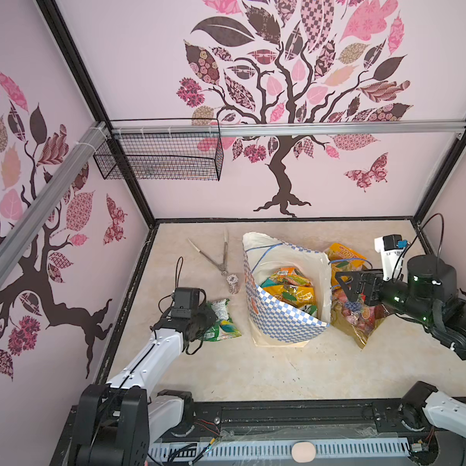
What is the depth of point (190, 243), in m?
1.134
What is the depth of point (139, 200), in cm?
114.8
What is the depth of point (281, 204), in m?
1.226
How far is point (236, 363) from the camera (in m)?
0.868
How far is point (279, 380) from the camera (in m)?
0.829
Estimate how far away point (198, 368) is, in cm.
85.9
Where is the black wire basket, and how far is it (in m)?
(152, 157), 1.241 m
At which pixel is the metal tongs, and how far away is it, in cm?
(223, 270), 106.1 cm
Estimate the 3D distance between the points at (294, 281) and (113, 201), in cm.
69.9
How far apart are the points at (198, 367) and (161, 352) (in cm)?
36.1
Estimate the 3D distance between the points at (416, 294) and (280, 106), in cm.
71.3
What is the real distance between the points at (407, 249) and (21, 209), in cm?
84.1
